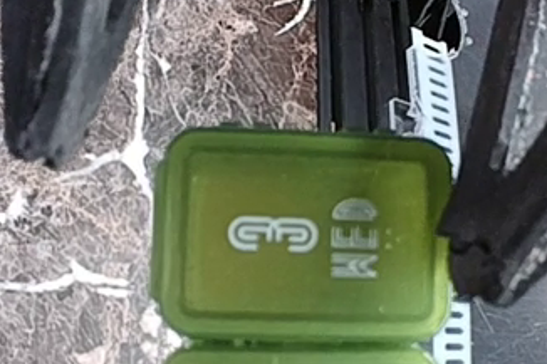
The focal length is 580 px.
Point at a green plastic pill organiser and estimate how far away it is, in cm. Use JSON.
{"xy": [294, 237], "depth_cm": 7.4}
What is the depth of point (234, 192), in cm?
7.4
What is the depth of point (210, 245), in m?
0.073
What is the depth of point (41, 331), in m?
0.245
